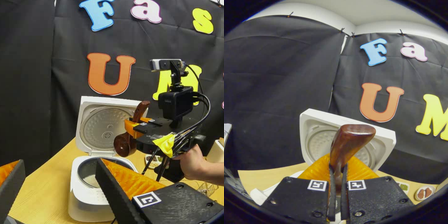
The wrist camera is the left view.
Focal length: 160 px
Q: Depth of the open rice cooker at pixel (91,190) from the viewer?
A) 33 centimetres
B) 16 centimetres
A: A) 33 centimetres
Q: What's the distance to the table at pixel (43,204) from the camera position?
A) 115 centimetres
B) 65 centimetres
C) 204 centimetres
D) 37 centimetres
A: D) 37 centimetres
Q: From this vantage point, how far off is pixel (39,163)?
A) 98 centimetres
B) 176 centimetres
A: A) 98 centimetres
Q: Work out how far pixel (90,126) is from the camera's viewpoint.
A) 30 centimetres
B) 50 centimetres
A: B) 50 centimetres
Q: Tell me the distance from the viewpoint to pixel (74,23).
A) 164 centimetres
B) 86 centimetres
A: B) 86 centimetres
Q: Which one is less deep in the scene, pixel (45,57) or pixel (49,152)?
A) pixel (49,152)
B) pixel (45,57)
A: B) pixel (45,57)
